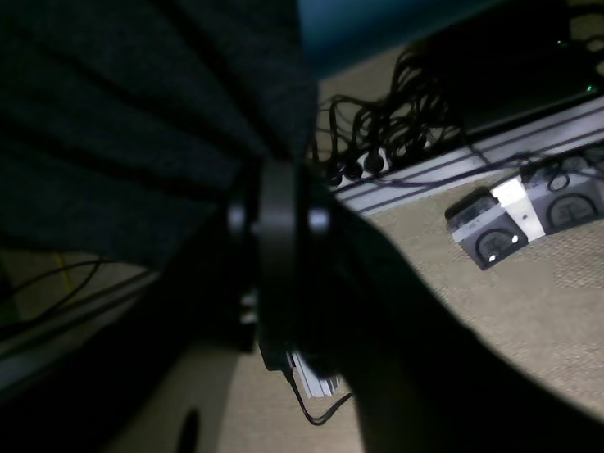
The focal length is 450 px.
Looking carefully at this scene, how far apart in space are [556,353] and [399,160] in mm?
443

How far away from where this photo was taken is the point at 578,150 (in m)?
0.713

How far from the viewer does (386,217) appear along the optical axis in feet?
2.916

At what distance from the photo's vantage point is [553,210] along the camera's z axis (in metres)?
0.757

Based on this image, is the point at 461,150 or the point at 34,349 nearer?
the point at 34,349

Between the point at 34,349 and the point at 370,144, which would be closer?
the point at 34,349

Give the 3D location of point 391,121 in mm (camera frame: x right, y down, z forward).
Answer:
(166, -196, 837)

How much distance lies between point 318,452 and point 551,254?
697 mm

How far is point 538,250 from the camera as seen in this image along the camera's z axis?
79.6 centimetres

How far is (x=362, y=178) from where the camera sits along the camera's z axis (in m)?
0.877

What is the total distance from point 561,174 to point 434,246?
24.6cm

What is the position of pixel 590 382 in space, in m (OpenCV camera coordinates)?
(0.506, 0.274, 0.802)

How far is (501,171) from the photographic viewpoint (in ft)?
2.592

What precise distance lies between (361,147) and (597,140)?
0.381 m

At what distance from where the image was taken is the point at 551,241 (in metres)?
0.785

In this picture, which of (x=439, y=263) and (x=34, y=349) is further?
(x=439, y=263)

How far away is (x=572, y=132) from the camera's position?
0.721 m

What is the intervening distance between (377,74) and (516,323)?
0.527m

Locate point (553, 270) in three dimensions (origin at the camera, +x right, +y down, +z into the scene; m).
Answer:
(0.437, 0.077, 0.792)

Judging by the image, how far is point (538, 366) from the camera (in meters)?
0.829

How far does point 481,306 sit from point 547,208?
0.215 m
